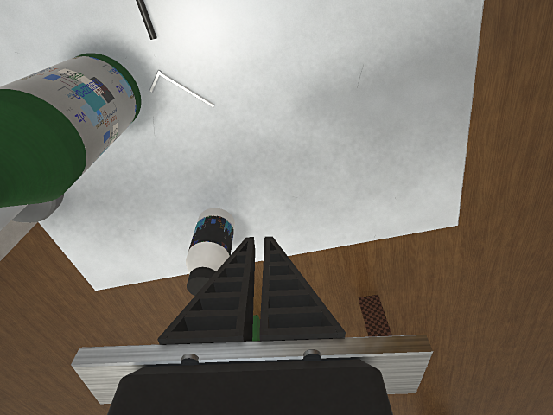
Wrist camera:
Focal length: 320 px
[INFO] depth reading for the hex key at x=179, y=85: 11.8 inches.
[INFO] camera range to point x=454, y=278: 64.0 inches.
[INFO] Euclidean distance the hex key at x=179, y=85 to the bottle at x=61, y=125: 5.0 inches.
